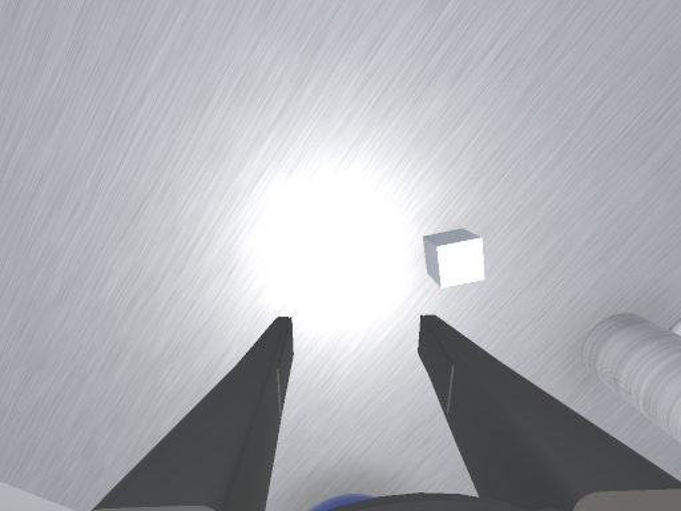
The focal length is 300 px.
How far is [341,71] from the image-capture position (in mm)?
220

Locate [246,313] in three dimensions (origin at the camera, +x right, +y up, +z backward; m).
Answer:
(-0.084, -0.052, -0.271)

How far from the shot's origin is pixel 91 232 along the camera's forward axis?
0.244 meters

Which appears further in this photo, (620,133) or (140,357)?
(140,357)

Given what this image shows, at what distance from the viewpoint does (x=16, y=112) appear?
0.218 m

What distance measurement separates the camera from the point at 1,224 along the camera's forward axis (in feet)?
0.785

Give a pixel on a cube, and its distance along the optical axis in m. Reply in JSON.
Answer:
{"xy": [454, 257], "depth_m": 0.228}

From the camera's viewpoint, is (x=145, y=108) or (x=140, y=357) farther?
(x=140, y=357)

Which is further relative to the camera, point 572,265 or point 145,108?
point 572,265

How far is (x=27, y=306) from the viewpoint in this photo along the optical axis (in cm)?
26.0

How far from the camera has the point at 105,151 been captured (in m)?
0.228

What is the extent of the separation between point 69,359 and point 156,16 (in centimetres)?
29.4

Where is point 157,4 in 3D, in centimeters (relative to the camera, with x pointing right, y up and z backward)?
(-12.3, 16.9, -20.3)

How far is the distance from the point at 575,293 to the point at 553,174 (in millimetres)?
115

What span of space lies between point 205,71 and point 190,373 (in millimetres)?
257

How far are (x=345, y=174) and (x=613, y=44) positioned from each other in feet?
0.719

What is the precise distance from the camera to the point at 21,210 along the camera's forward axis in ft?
0.778

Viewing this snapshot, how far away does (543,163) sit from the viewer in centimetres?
24.5
